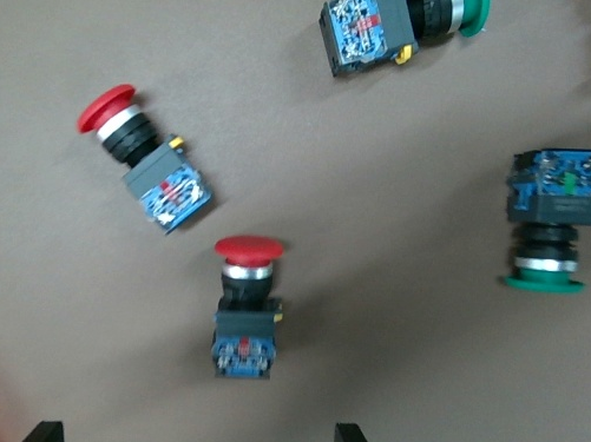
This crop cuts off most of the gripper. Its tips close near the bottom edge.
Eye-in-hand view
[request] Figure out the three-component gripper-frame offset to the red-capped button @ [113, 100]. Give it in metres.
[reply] 0.049 meters to the left, then 0.137 meters up, then 0.082 meters forward
